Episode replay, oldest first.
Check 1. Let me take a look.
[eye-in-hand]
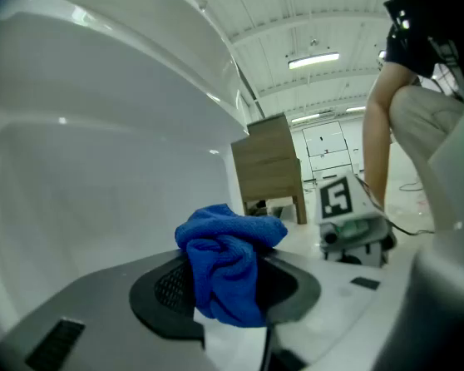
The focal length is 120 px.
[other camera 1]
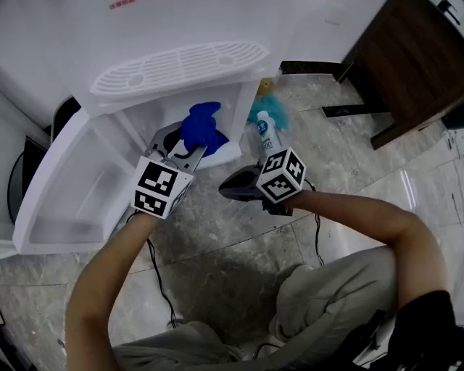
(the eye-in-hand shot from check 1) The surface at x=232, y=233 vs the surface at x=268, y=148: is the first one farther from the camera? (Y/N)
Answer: N
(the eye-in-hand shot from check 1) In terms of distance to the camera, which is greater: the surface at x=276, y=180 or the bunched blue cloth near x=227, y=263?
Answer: The surface at x=276, y=180
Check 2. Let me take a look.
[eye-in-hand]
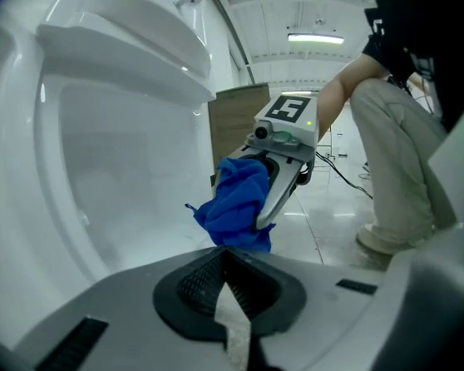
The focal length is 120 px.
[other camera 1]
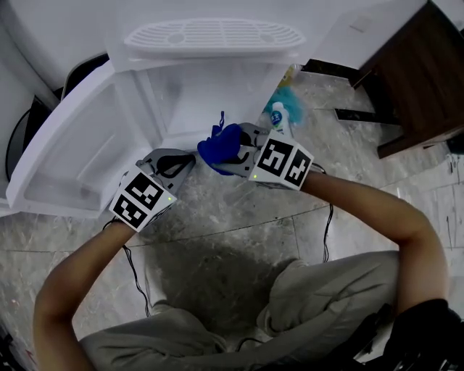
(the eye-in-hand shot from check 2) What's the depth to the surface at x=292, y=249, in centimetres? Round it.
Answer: About 32 cm
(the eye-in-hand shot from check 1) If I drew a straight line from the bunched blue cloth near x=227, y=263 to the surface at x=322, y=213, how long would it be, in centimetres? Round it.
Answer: About 18 cm
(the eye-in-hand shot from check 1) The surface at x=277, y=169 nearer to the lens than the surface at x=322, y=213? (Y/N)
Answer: N
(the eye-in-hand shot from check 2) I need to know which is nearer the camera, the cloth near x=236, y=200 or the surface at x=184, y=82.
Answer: The cloth near x=236, y=200
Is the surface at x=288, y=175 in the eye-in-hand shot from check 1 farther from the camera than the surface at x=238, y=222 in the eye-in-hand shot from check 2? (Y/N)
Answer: Y
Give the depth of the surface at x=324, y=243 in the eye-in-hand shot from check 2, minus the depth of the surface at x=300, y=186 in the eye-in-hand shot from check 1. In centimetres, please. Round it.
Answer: -47 cm
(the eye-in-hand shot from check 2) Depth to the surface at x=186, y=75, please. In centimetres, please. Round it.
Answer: About 15 cm
